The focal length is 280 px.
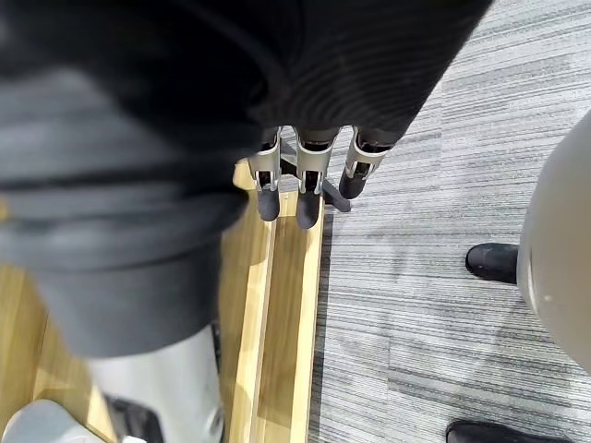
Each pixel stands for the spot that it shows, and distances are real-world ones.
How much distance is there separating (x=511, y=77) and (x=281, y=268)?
590 millimetres

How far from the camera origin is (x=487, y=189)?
0.52 meters

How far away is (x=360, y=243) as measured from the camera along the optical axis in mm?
639

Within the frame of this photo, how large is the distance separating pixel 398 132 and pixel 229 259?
0.38 m

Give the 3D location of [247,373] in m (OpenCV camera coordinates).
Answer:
(-0.056, 0.202, 0.399)

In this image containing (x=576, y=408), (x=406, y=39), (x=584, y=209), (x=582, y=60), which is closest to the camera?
(x=406, y=39)

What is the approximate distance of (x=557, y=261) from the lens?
0.15 m

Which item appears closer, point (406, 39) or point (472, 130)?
point (406, 39)

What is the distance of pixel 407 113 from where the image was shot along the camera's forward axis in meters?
0.08

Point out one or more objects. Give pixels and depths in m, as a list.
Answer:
- grey striped carpet [416, 277]: 0.564 m

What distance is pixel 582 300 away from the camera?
0.484 ft

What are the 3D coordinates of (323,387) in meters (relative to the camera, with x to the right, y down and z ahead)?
(0.082, 0.346, 0.623)

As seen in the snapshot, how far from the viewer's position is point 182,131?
4.8 centimetres

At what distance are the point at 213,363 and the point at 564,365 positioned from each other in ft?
1.98

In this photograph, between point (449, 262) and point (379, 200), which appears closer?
point (449, 262)

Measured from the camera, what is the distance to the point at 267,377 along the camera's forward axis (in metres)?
0.57

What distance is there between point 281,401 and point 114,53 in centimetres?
62.8

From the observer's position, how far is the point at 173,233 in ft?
0.17
